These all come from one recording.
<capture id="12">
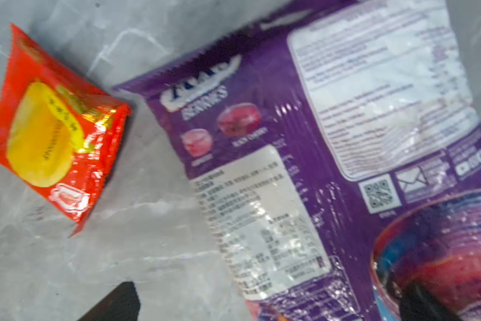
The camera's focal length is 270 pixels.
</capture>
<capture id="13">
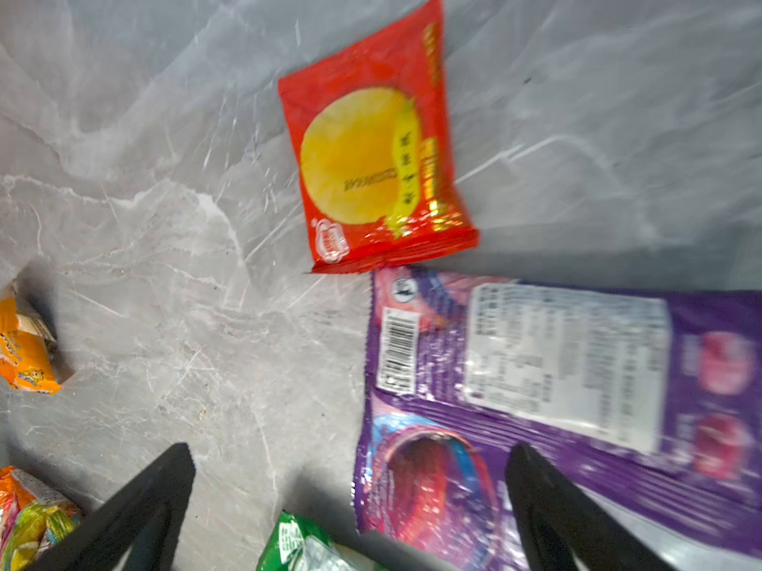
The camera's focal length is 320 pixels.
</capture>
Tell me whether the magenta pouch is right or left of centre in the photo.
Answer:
right
